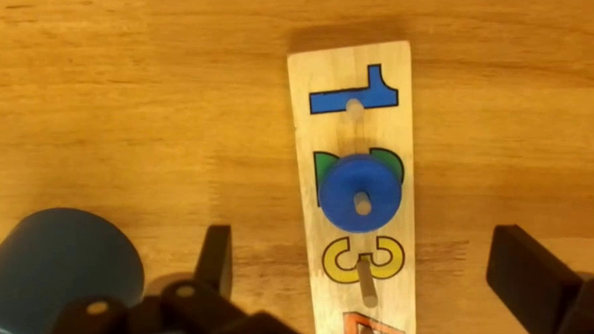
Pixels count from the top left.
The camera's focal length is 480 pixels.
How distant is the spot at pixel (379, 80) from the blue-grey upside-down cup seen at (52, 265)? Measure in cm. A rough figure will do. 17 centimetres.
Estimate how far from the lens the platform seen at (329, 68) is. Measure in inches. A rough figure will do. 9 inches.
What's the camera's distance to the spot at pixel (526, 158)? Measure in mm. 238 millimetres.
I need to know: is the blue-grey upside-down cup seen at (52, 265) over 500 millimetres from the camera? No.
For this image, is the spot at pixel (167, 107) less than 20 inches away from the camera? Yes.
